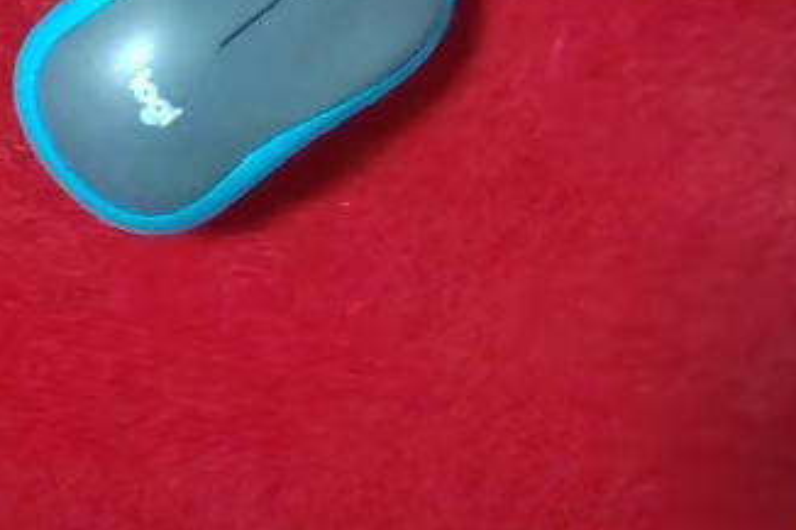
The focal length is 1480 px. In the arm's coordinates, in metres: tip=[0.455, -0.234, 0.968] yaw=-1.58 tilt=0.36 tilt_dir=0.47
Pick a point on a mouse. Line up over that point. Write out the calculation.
Mouse: pixel (238, 28)
Going straight down, the gripper lands at: (340, 187)
Gap right in the picture ≈ -0.019 m
Gap up in the picture ≈ 0.036 m
Picture right, in the arm's axes = (cos(yaw), sin(yaw)) = (cos(-1.58), sin(-1.58)) = (-0.009, -1.000)
Picture up, in the arm's axes = (-sin(yaw), cos(yaw)) = (1.000, -0.009)
Move = gap right · picture right + gap up · picture up = -0.019 · (-0.009, -1.000) + 0.036 · (1.000, -0.009) = (0.036, 0.019) m
Goal = tip + move = (0.455, -0.234) + (0.036, 0.019) = (0.491, -0.215) m
Length of the move = √(0.036² + 0.019²) = 0.041 m
Lined up already (within 0.02 m)? 0.041 ≥ 0.02, so no
